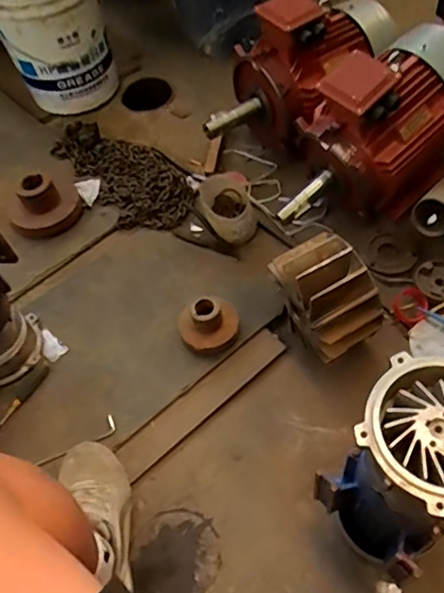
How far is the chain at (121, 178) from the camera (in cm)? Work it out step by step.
Endpoints: (73, 122), (178, 227)
Physical size ~ 36.1 cm
Size in pixels = sqrt((178 - 73)**2 + (227 - 122)**2) = 148 px
Focal length ~ 530 px
Depth = focal length * physical size / size in pixels = 530 * 36.1 / 148 = 129.3 cm
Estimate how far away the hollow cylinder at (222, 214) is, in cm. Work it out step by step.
Endpoints: (233, 172), (234, 246)
Physical size ~ 17.0 cm
Size in pixels = sqrt((234 - 233)**2 + (246 - 172)**2) = 74 px
Depth = focal length * physical size / size in pixels = 530 * 17.0 / 74 = 121.8 cm
